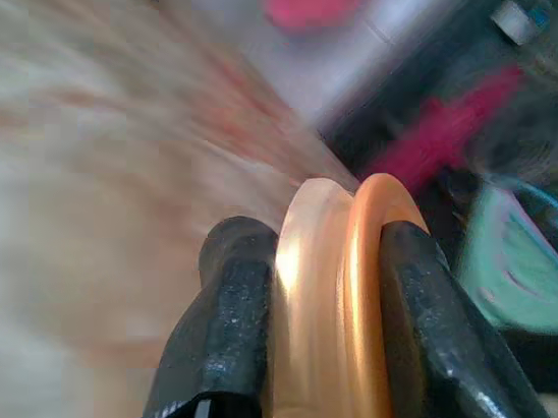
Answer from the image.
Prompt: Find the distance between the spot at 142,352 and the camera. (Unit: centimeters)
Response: 20.6 cm.

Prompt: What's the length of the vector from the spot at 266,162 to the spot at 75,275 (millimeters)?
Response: 299 mm.

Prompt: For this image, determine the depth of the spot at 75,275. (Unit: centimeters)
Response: 21.2 cm.

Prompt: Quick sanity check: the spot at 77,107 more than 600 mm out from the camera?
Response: No.

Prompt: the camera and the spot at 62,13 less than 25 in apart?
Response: Yes.

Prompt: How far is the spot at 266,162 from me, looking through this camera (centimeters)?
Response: 48.4 cm.

